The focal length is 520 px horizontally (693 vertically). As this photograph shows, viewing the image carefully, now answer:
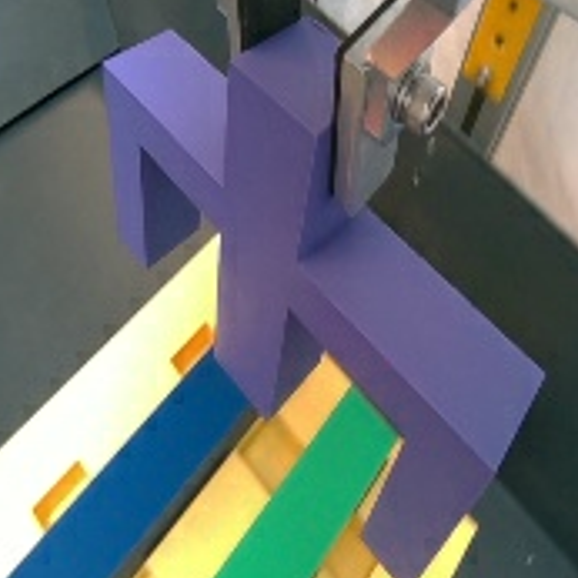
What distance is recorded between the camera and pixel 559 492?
365 mm

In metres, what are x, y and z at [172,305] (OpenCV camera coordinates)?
(-0.081, 0.008, 0.363)

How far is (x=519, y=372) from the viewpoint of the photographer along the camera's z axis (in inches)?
5.51

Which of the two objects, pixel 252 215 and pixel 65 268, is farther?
pixel 65 268

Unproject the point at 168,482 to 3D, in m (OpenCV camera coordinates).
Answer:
(-0.066, 0.080, 0.291)

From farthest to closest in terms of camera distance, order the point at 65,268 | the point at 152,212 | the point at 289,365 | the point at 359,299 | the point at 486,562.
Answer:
the point at 65,268 → the point at 486,562 → the point at 152,212 → the point at 289,365 → the point at 359,299

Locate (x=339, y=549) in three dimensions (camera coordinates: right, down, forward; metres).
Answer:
(0.032, 0.123, 0.338)

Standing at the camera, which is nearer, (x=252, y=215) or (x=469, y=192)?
(x=252, y=215)

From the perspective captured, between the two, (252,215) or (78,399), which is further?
(78,399)

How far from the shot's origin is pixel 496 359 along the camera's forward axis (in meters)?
0.141

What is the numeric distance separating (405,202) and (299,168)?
0.838ft

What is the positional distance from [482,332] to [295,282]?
0.053m

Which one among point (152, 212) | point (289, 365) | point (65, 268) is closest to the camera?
point (289, 365)

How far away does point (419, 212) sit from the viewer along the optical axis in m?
0.369

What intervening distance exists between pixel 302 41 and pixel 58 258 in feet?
1.138

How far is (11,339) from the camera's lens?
0.396m

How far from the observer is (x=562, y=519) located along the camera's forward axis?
1.216 feet

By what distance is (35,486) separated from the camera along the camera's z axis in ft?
1.005

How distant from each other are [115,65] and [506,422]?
152mm

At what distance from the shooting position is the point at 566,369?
0.334 meters

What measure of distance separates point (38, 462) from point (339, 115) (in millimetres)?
271

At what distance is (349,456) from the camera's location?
0.307 metres

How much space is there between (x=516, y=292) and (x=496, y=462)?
0.237 meters
